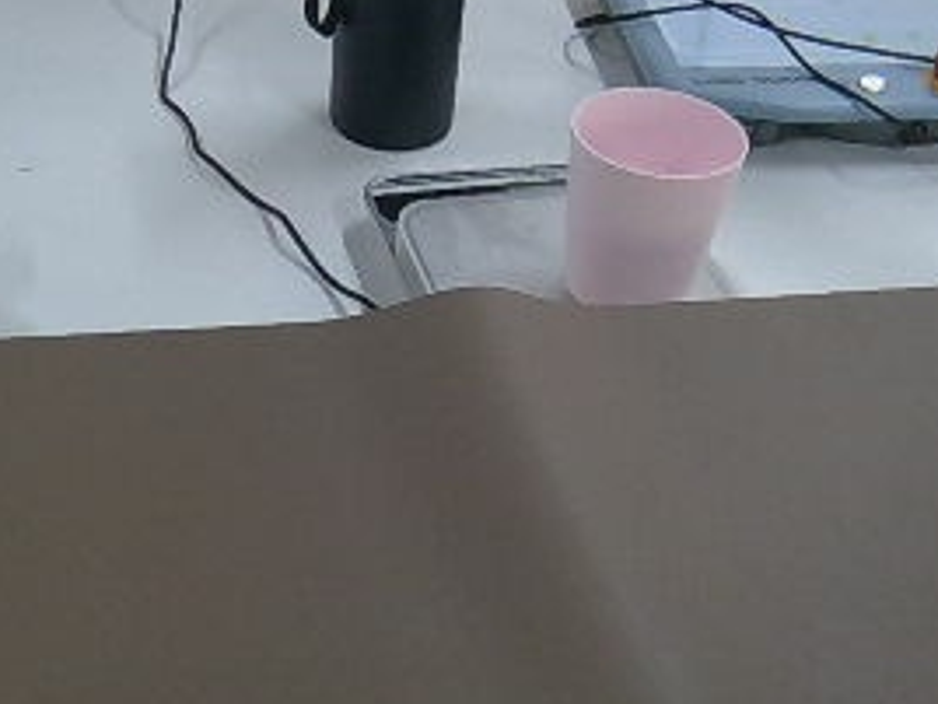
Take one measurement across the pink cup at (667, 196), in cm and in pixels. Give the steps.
Physical span ≈ 6.7 cm
Edge pixels: (568, 196), (729, 196)
Span in the image = 729 - 568 = 161 px
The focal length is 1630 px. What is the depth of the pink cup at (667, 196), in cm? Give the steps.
Distance = focal length × physical span / span in the image = 1630 × 6.7 / 161 = 67.8 cm
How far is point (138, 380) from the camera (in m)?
0.577
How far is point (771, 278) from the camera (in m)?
0.838
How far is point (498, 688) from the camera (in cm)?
48.0
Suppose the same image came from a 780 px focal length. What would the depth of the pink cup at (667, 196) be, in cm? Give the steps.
Distance = focal length × physical span / span in the image = 780 × 6.7 / 161 = 32.5 cm
